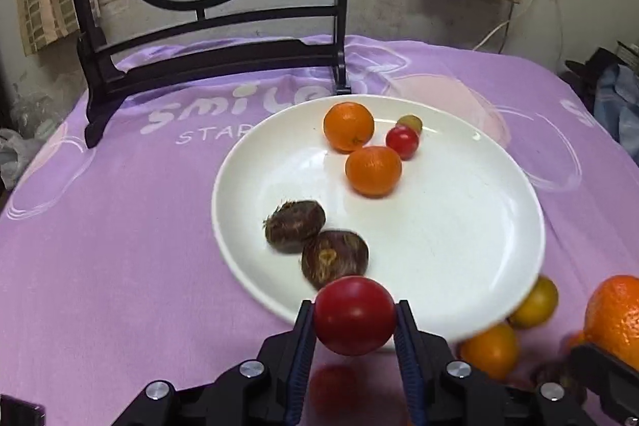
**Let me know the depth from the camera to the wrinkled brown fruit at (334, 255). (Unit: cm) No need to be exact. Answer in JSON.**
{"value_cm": 19}

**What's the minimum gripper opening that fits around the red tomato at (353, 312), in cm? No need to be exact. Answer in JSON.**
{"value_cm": 3}

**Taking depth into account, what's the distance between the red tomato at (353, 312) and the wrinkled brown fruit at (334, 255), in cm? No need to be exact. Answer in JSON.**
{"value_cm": 9}

